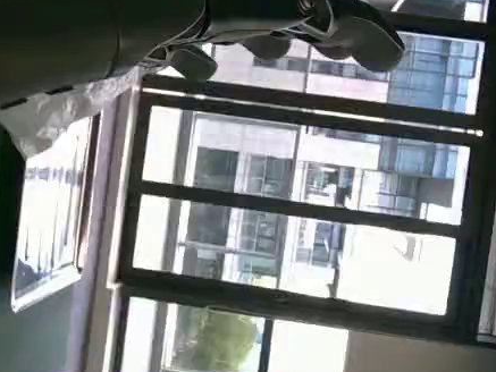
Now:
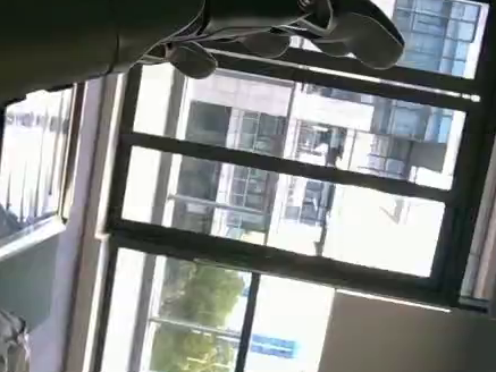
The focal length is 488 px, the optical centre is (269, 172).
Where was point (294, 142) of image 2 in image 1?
[302, 183]
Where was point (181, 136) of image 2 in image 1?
[189, 182]
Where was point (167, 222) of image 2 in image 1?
[178, 270]
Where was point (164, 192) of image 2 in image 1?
[173, 238]
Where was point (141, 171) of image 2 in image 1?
[151, 219]
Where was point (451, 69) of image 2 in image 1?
[453, 105]
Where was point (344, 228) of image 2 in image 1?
[357, 268]
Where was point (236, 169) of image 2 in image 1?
[245, 213]
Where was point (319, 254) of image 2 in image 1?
[333, 296]
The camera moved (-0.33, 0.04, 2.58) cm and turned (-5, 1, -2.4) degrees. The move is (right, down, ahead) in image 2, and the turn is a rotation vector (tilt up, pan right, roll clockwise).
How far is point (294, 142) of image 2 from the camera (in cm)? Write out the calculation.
In image 1: (302, 183)
Lens distortion: small
With the camera's turn undone = (302, 183) rotated by (5, -1, 2.4) degrees = (294, 142)
Shift in x = 294 - 294 = 0 px, too small to triangulate
Depth by eye: about 304.1 cm
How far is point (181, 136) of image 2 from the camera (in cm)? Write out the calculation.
In image 1: (189, 182)
Lens distortion: small
With the camera's turn undone = (189, 182) rotated by (5, -1, 2.4) degrees = (181, 136)
Shift in x = 181 - 181 = 0 px, too small to triangulate
Depth by eye: about 307.2 cm
